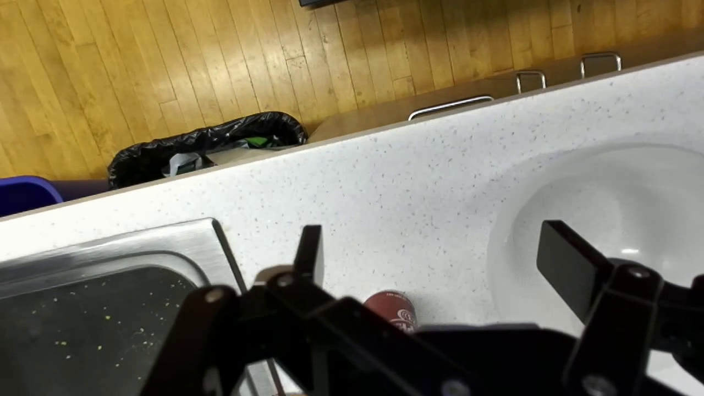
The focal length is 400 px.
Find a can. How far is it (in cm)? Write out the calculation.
Pixel: (392, 309)
Edges: (375, 293), (417, 321)
Size in the image = √((417 - 375)² + (321 - 293)²) = 50 px
True size ≈ 4.9 cm
Depth = focal length · true size / size in the image = 400 · 4.9 / 50 = 39.2 cm
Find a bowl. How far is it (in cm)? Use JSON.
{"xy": [583, 182], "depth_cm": 37.3}
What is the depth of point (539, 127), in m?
0.36
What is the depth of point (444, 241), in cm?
39.5
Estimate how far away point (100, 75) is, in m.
1.17
